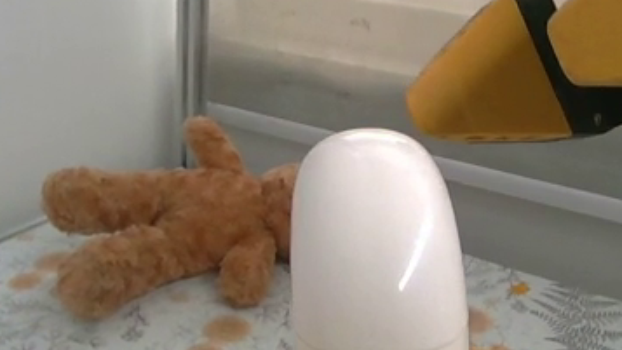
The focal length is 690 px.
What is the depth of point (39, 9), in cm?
74.4
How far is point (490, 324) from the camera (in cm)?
63.7
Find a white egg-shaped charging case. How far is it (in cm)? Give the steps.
Position in the image: (375, 255)
Edge pixels: (291, 321), (467, 321)
Size in the image = 467 - 291 = 176 px
True size ≈ 2.0 cm
Distance from the camera = focal length * true size / size in the image = 690 * 2.0 / 176 = 7.8 cm
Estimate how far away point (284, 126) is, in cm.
96.7
